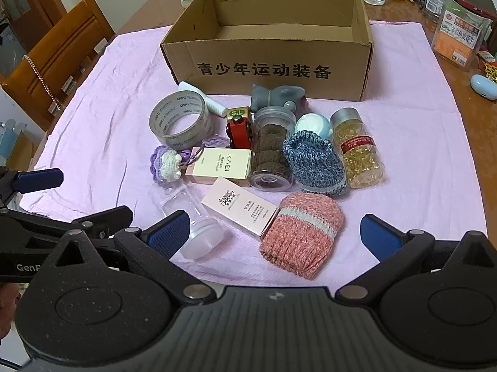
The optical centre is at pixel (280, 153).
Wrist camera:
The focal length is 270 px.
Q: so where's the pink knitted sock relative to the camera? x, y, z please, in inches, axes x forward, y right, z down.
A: (9.8, 0.9, 3.4)
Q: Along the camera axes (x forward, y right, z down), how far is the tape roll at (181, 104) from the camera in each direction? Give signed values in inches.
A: (14.9, -5.6, -2.9)
